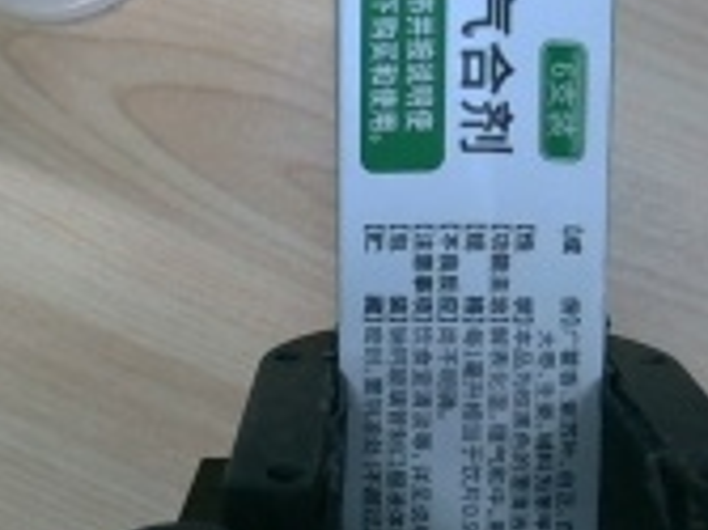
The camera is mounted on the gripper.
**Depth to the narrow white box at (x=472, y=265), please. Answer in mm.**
94 mm

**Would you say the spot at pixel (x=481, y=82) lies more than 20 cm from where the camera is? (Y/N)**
N

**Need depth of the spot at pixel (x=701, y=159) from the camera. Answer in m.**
0.192 m

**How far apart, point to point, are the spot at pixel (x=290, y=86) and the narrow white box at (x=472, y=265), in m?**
0.115 m

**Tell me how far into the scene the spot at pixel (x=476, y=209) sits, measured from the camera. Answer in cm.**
9.4 cm

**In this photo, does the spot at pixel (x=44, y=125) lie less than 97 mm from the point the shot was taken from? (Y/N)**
N

